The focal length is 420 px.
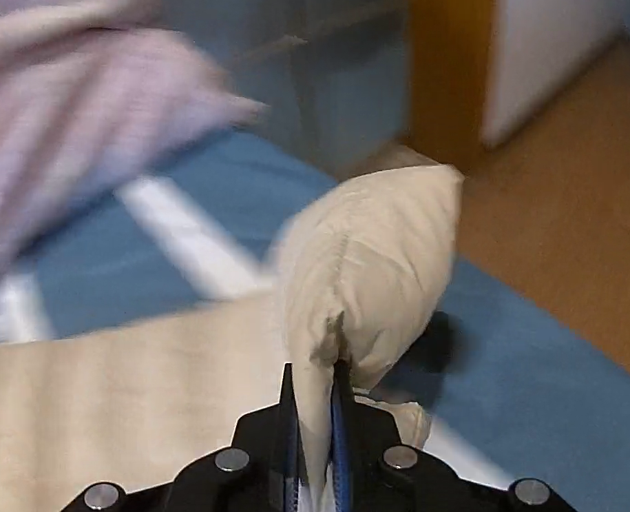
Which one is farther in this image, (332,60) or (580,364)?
(332,60)

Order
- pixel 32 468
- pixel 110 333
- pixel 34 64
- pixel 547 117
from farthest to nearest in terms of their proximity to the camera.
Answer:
pixel 547 117 → pixel 34 64 → pixel 110 333 → pixel 32 468

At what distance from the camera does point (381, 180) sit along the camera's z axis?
0.587ft

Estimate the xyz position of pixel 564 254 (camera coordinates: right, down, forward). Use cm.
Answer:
(74.6, -0.9, 111.6)

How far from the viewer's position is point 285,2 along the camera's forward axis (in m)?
0.889

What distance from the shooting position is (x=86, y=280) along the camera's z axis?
0.247 meters

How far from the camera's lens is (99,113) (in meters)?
0.272

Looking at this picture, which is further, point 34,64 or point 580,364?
point 34,64

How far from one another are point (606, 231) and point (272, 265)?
4.462ft

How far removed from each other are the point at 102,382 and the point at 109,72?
8.91 inches

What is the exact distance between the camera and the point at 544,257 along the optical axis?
3.677 feet

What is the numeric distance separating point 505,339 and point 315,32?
1022mm

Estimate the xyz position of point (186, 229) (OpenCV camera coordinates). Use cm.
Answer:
(-8.4, -1.8, 27.0)

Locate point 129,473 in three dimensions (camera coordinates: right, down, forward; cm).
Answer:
(-7.7, 9.0, 14.8)

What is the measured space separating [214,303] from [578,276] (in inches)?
46.06

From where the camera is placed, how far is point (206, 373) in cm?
18.2

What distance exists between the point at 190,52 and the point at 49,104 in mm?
130

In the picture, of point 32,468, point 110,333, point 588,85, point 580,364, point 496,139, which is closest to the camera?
point 32,468

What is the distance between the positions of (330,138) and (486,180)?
557 mm

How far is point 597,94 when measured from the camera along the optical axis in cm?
180.9

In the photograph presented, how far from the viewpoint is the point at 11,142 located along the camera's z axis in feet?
0.755

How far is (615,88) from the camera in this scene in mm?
1878

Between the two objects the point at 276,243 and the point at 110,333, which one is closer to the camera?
the point at 110,333
